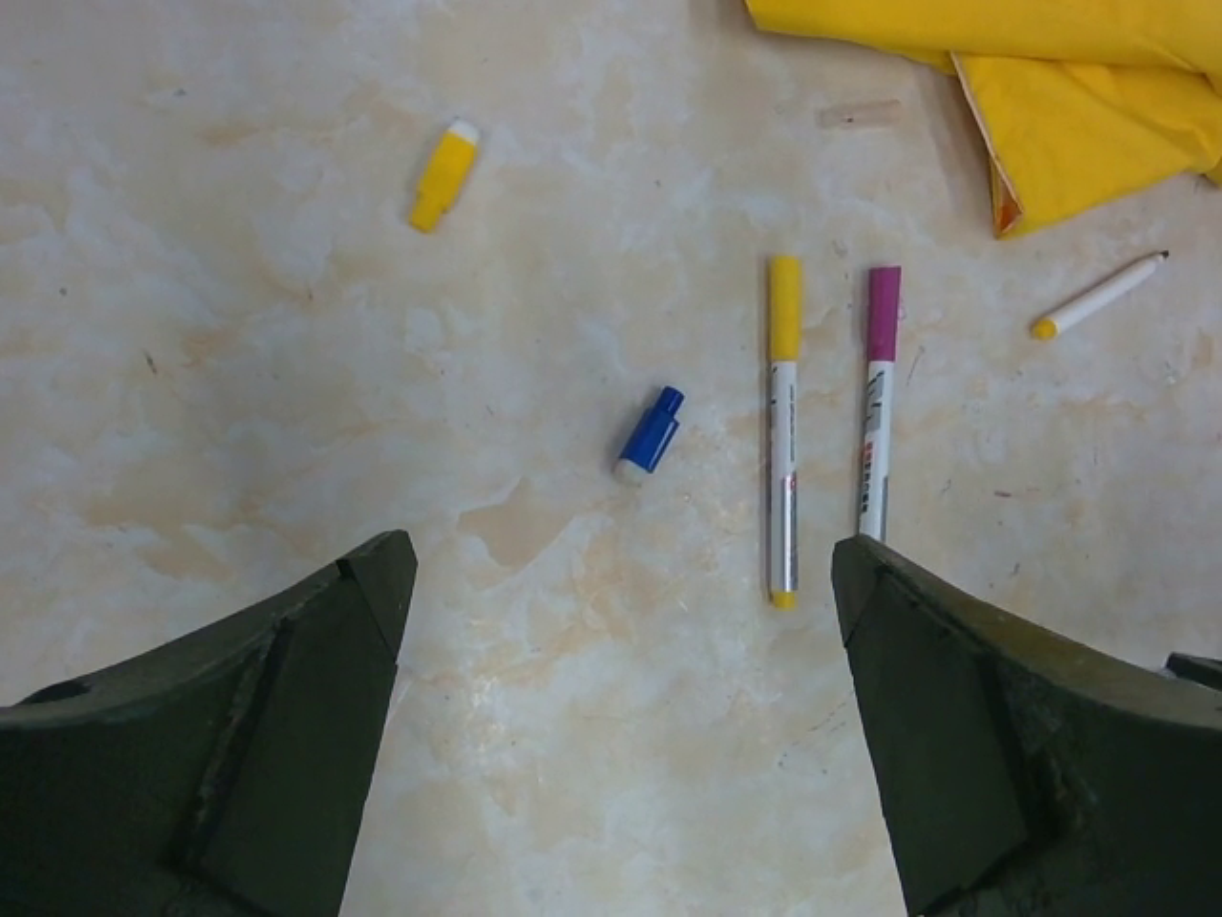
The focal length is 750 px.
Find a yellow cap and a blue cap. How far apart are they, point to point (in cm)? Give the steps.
Yellow cap: at (787, 268), depth ~ 29.7 cm
Blue cap: at (652, 438), depth ~ 28.0 cm
Gap across the image ~ 8.7 cm
Depth gap = 29.7 - 28.0 = 1.7 cm
Distance = sqrt(gap across the image**2 + depth gap**2) = sqrt(8.7**2 + 1.7**2) = 8.9 cm
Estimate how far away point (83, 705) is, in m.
0.069
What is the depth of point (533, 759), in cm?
28.3
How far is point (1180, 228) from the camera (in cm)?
36.2
